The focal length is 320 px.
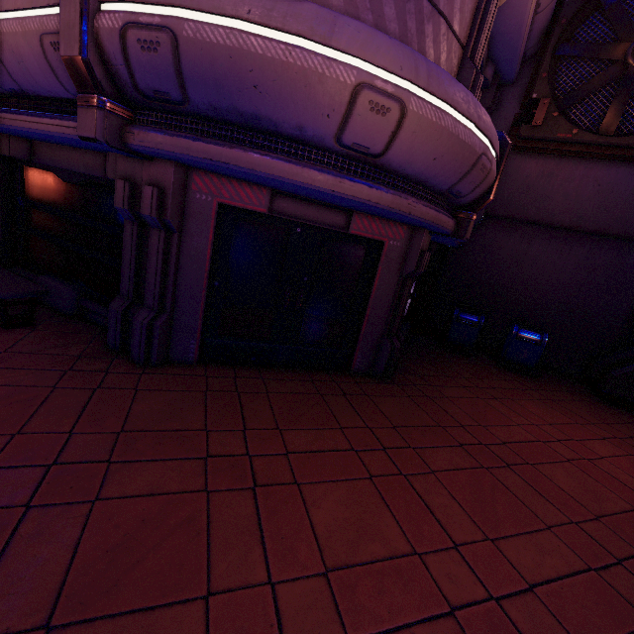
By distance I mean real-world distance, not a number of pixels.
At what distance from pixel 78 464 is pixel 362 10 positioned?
5.81 metres

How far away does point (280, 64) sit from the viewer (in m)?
3.04

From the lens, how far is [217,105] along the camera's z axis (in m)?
3.35

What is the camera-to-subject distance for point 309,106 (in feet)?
10.7

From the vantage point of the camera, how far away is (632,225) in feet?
27.6

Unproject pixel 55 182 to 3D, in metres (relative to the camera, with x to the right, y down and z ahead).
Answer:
(-5.00, -2.57, 6.07)

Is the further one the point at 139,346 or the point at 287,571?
the point at 139,346

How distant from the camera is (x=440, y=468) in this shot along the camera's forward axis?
4.03m

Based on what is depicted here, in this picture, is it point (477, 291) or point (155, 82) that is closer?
point (155, 82)

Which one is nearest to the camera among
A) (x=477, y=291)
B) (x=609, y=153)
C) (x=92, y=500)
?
(x=92, y=500)

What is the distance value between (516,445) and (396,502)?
9.34ft

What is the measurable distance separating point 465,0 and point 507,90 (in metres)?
6.04

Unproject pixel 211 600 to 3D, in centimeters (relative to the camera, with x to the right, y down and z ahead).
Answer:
(-71, 192, 214)

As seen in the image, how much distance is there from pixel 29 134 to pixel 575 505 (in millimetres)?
9334

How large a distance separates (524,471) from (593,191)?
8.45 meters

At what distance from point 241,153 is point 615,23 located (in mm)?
10316

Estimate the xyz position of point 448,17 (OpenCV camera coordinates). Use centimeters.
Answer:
(183, -418, 442)

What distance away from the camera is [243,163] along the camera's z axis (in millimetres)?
3582

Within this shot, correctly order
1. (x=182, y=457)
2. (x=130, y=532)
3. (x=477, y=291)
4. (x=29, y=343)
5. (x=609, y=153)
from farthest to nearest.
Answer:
(x=477, y=291) → (x=609, y=153) → (x=29, y=343) → (x=182, y=457) → (x=130, y=532)

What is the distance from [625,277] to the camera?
28.3 feet

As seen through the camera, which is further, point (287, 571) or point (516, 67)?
point (516, 67)

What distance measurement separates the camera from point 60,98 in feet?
14.0

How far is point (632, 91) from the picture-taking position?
7516 mm
